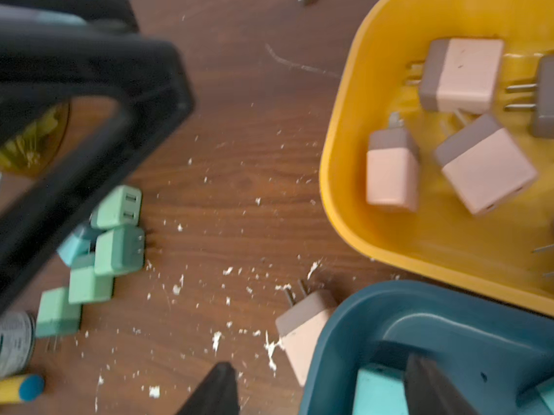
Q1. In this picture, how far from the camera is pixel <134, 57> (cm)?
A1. Close to 7.3 cm.

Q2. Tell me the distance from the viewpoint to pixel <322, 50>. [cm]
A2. I'd say 31.3 cm.

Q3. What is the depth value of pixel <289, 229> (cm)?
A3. 28.7 cm.

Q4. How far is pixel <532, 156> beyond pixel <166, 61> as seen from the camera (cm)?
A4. 11.5 cm.

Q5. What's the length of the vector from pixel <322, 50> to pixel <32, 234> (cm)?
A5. 29.6 cm

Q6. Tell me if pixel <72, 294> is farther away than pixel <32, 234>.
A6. Yes.

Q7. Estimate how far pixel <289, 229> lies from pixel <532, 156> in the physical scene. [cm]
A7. Around 18.3 cm, point to point.

